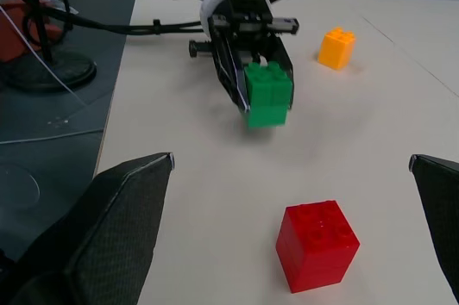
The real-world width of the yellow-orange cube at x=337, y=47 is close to 4.1 cm.
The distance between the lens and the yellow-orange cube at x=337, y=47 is 40.8 cm.
